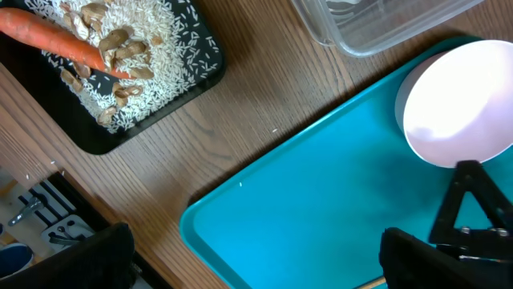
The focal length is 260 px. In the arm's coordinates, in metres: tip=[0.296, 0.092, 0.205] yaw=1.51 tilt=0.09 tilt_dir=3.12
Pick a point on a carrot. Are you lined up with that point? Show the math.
Carrot: at (36, 32)
Going straight down, the gripper lands at: (258, 107)
Offset right in the image: about -0.213 m
Offset up in the image: about 0.077 m
Image right, in the arm's axes = (cos(yaw), sin(yaw)) = (cos(1.51), sin(1.51)) = (0.061, 0.998)
Image up, in the arm's axes = (-sin(yaw), cos(yaw)) = (-0.998, 0.061)
Move = offset right * image right + offset up * image up = -0.213 * (0.061, 0.998) + 0.077 * (-0.998, 0.061) = (-0.090, -0.208) m
New position = tip + move = (0.296, 0.092) + (-0.090, -0.208) = (0.206, -0.116) m
Distance to move = sqrt((-0.090)^2 + (-0.208)^2) = 0.227 m
Lined up (within 0.02 m)? 0.227 >= 0.02, so no
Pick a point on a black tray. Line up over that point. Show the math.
Black tray: at (24, 60)
Going straight down, the gripper lands at: (258, 107)
Offset right in the image: about -0.248 m
Offset up in the image: about 0.050 m
Image right, in the arm's axes = (cos(yaw), sin(yaw)) = (cos(1.51), sin(1.51)) = (0.061, 0.998)
Image up, in the arm's axes = (-sin(yaw), cos(yaw)) = (-0.998, 0.061)
Move = offset right * image right + offset up * image up = -0.248 * (0.061, 0.998) + 0.050 * (-0.998, 0.061) = (-0.065, -0.244) m
New position = tip + move = (0.296, 0.092) + (-0.065, -0.244) = (0.231, -0.152) m
Distance to move = sqrt((-0.065)^2 + (-0.244)^2) = 0.253 m
Already lined up (within 0.02 m)? 0.253 >= 0.02, so no
